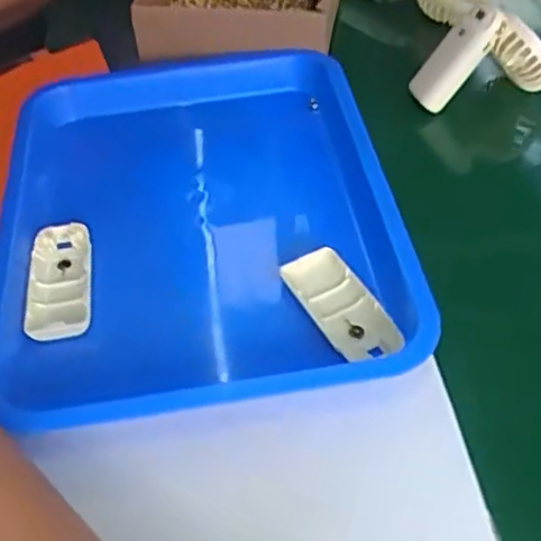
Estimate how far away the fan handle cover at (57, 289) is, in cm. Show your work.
Edges: (56, 225), (56, 340)
True span ≈ 8.8 cm
Span in the image = 340 - 225 = 115 px
Focal length ≈ 680 px
Distance = focal length × true span / span in the image = 680 × 8.8 / 115 = 52.0 cm
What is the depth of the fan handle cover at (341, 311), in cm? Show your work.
Edges: (305, 254), (384, 356)
True span ≈ 9.1 cm
Span in the image = √((384 - 305)² + (356 - 254)²) = 129 px
Distance = focal length × true span / span in the image = 680 × 9.1 / 129 = 48.0 cm
